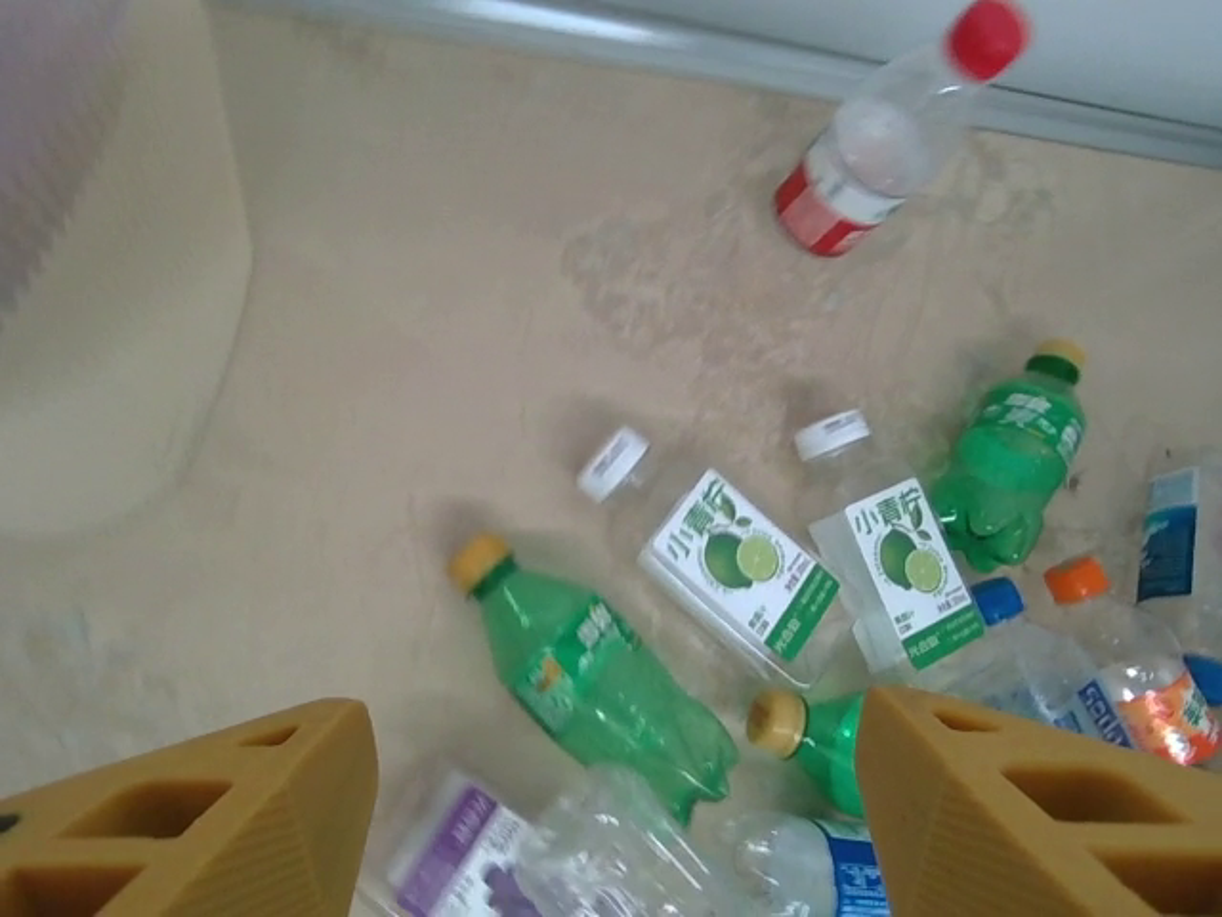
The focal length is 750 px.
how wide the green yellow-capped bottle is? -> Around 0.059 metres across.
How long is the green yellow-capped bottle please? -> 0.156 metres or so.
